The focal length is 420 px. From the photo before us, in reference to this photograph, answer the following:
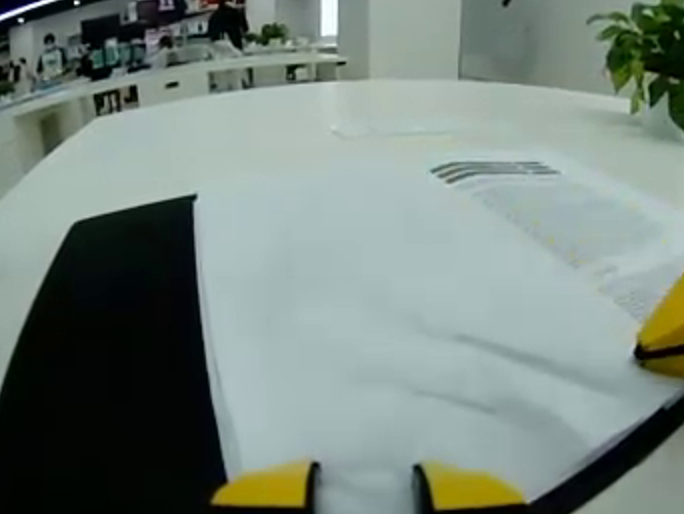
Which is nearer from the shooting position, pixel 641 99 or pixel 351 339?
pixel 351 339

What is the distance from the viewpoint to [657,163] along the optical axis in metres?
0.455

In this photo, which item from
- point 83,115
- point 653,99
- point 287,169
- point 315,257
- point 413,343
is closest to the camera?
point 413,343

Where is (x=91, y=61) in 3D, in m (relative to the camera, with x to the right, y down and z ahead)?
(-3.356, -2.620, 4.421)

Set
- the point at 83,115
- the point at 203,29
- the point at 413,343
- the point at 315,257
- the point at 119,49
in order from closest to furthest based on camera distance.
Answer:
the point at 413,343 → the point at 315,257 → the point at 83,115 → the point at 203,29 → the point at 119,49

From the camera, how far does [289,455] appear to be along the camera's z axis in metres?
0.125

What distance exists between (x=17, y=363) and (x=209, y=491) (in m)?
0.134

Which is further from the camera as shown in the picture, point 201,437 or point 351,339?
point 351,339

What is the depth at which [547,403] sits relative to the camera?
0.439 feet

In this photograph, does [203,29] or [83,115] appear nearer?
[83,115]

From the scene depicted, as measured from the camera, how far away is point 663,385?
12.8 centimetres

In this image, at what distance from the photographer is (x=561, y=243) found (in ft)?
0.756

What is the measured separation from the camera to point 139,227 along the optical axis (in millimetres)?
290

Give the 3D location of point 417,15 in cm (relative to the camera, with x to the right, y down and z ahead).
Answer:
(49.9, -170.4, 256.8)

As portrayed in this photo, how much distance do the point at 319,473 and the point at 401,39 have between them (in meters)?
2.995

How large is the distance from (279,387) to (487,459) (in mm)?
80

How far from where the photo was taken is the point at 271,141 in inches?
19.07

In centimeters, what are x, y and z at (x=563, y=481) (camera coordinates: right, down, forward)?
(7.1, 7.2, 10.8)

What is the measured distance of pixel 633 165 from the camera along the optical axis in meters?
0.432

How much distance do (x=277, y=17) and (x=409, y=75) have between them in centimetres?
456.2

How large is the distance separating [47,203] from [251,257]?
0.956 ft

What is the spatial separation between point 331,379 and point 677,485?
0.140 meters

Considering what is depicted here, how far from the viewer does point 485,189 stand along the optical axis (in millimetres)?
306
